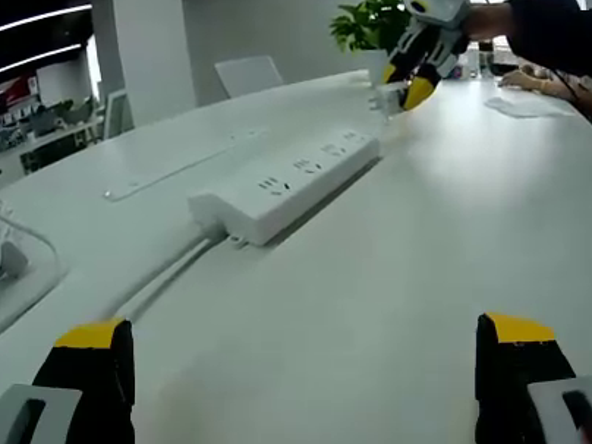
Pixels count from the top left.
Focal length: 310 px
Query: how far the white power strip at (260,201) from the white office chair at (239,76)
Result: Around 134.5 centimeters.
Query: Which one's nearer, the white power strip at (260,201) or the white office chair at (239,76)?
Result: The white power strip.
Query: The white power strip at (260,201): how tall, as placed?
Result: Around 3.2 centimeters.
